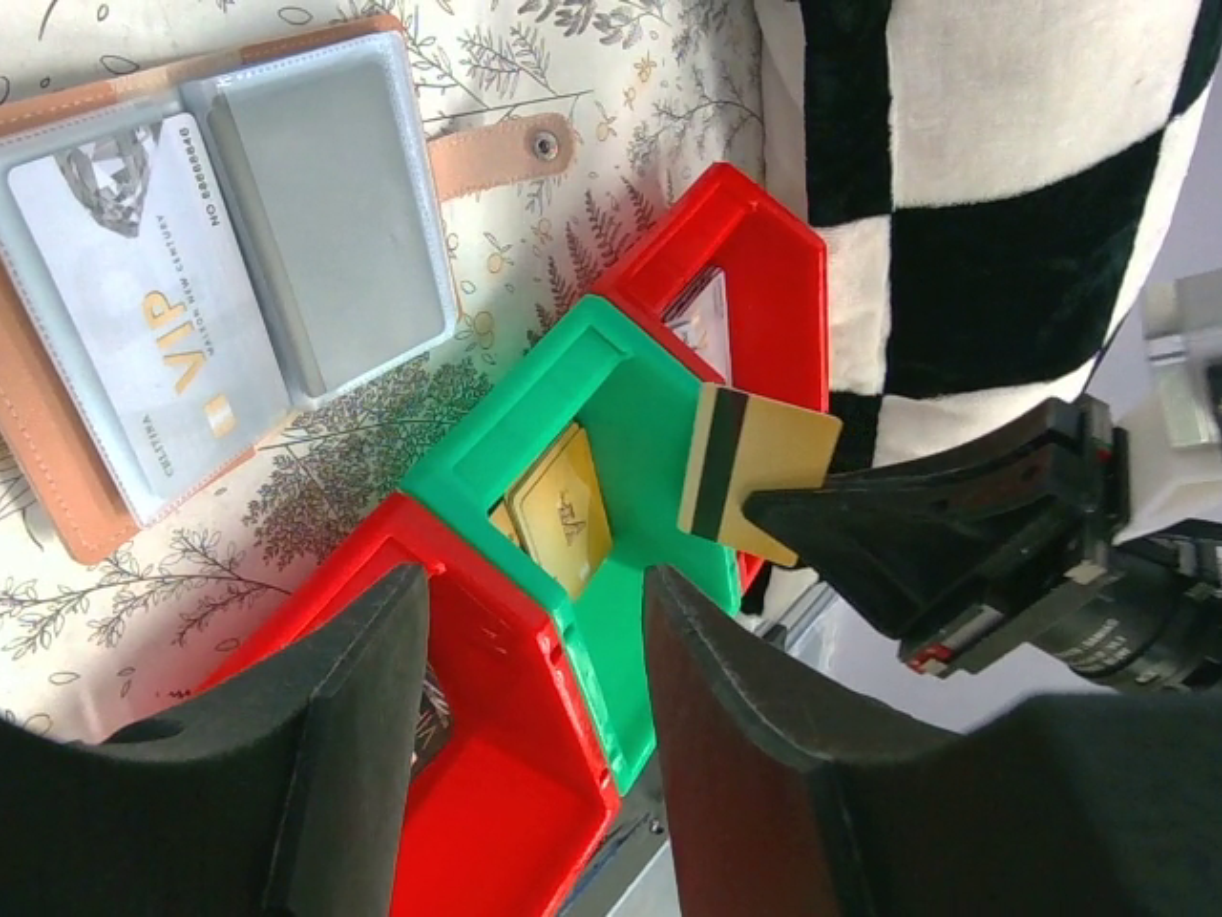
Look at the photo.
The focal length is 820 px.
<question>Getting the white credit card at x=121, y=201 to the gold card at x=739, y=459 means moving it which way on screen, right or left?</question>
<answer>Right</answer>
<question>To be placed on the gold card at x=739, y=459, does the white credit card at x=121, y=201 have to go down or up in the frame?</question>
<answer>Down</answer>
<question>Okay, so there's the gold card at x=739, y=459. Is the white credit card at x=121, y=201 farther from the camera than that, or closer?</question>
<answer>Closer</answer>
